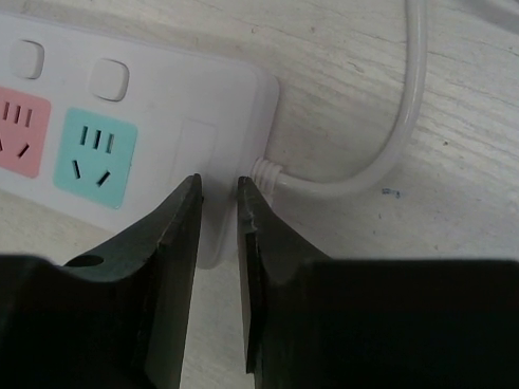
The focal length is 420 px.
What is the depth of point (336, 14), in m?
0.17
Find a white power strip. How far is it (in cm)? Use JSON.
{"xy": [84, 124], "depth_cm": 16.7}
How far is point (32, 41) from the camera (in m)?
0.17
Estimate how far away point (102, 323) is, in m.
0.05
